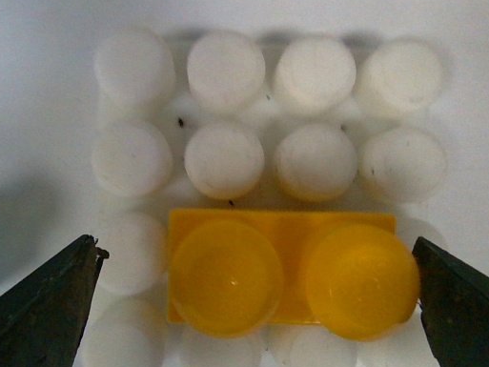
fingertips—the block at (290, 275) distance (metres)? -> roughly 0.012 m
